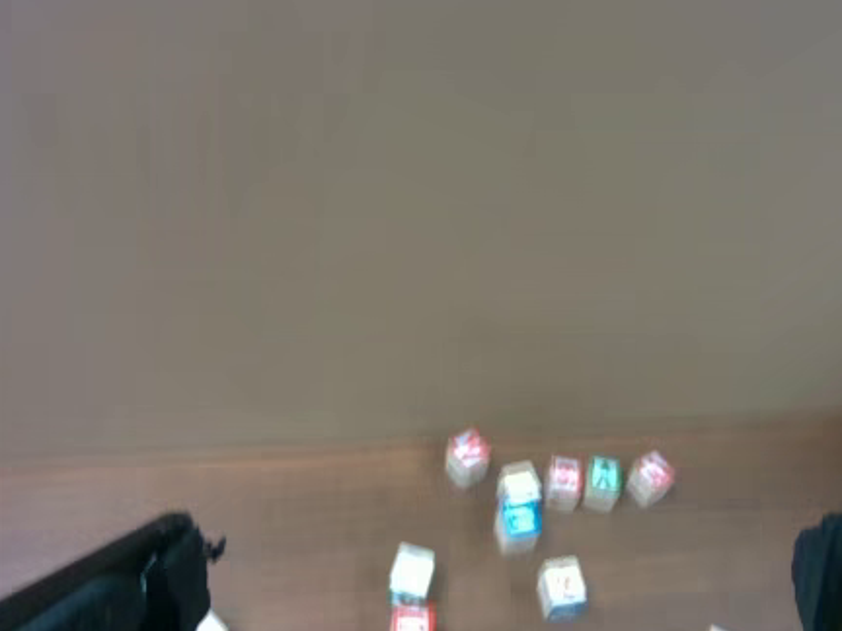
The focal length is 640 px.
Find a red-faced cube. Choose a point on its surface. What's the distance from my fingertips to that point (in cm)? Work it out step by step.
Where the fingertips would meet: pixel (506, 545), depth ≈ 9.5 cm
Red-faced cube: pixel (564, 476), depth ≈ 58.1 cm
Forward = object depth - fingertip depth = 58.1 - 9.5 = 48.6 cm
Right of the fingertips ≈ 4.8 cm
Down from the fingertips ≈ 10.8 cm
Total distance = sqrt(forward^2 + right^2 + down^2) = sqrt(48.6^2 + 4.8^2 + 10.8^2) = 50.0 cm
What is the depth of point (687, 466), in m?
0.658
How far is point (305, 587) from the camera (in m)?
0.492
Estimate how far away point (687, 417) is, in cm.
69.6
